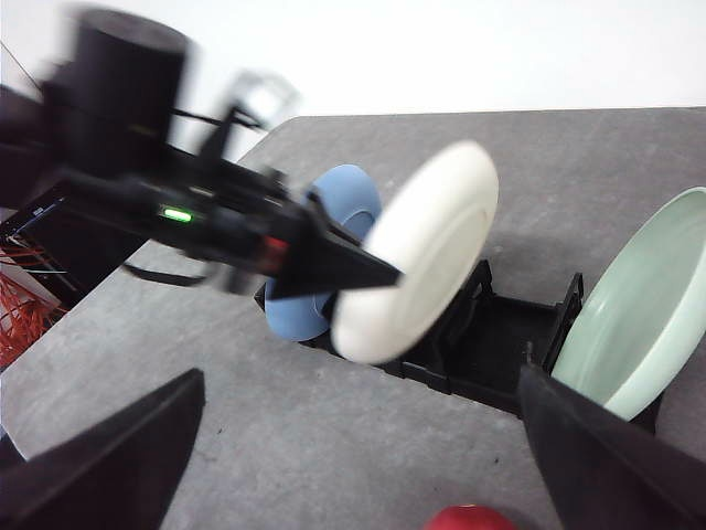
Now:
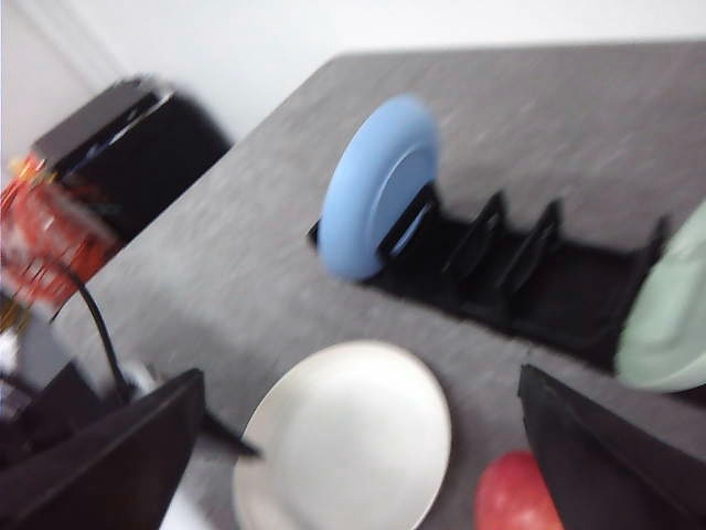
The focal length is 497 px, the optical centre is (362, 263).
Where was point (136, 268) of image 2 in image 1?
[79, 334]
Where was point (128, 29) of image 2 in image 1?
hidden
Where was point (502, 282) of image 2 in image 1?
[438, 339]
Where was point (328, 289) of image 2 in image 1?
[275, 350]
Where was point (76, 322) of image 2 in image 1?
[11, 397]
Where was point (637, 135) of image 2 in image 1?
[558, 198]
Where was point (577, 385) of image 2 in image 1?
[512, 437]
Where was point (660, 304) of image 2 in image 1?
[581, 355]
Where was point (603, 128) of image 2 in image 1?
[529, 191]
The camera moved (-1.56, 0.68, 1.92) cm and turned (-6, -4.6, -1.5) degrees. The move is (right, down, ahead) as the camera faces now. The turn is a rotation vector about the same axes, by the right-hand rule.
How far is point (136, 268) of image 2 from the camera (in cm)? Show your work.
Same point in image 1: (79, 334)
Lens distortion: small
Corrected for the turn = (79, 334) rotated by (6, 4.6, 1.5) degrees = (131, 273)
Parallax in x = 131 - 136 = -5 px, too small to triangulate
Depth ~ 81.7 cm
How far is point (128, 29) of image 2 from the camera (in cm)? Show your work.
Same point in image 1: hidden, so can't triangulate
Depth ~ 164.1 cm
